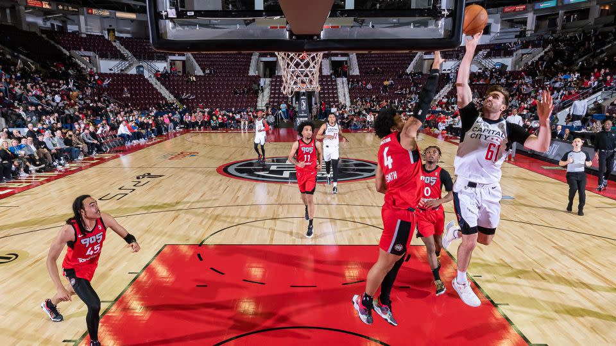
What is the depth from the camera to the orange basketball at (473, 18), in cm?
353.9
